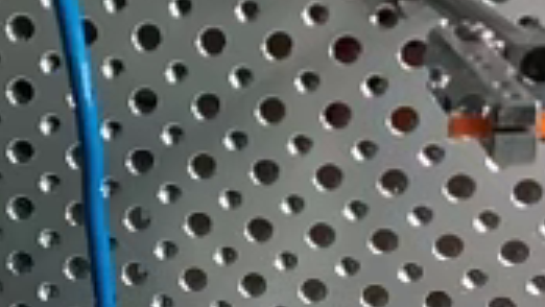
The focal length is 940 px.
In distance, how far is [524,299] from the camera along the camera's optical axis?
320mm

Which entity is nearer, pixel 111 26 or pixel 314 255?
pixel 111 26

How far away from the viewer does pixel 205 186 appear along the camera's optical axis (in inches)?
12.13

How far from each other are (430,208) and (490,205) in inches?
0.70

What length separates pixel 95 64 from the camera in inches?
11.67

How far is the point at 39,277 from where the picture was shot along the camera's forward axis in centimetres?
31.6

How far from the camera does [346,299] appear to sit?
0.32 metres

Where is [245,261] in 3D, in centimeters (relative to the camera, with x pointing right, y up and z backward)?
(-0.9, -3.6, -31.5)

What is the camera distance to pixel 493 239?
0.31 metres

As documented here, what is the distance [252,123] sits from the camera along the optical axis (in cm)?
30.3

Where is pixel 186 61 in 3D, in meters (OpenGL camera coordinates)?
(-0.027, 0.029, -0.297)

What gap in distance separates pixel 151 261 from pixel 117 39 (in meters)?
0.07

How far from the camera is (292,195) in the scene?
1.029 feet

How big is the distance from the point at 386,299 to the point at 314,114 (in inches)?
2.71

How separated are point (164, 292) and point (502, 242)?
0.11m

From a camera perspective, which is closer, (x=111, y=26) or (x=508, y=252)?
(x=111, y=26)

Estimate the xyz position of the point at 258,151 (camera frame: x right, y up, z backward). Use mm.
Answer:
(-4, 1, -305)

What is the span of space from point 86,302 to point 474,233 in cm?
13.0

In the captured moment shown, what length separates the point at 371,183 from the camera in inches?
12.14
